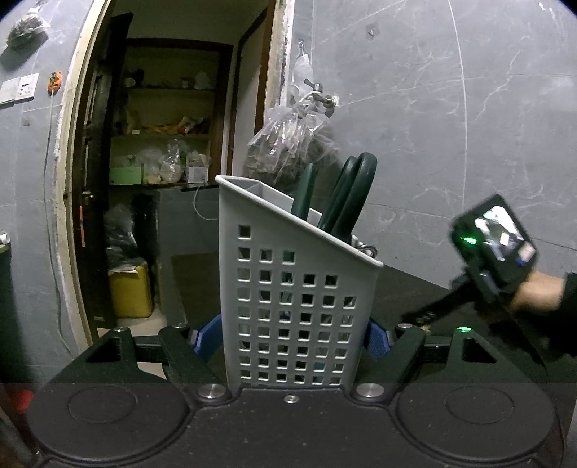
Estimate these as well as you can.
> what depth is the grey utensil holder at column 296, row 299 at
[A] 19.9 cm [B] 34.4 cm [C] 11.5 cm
C
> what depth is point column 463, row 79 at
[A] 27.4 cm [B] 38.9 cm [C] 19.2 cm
B
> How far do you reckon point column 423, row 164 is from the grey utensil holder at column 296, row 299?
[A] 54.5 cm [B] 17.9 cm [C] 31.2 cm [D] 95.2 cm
A
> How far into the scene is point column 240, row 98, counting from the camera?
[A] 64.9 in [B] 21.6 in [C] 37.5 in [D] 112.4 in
A
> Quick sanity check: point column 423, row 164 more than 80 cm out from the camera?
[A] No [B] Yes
A
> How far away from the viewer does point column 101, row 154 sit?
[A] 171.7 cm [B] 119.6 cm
B
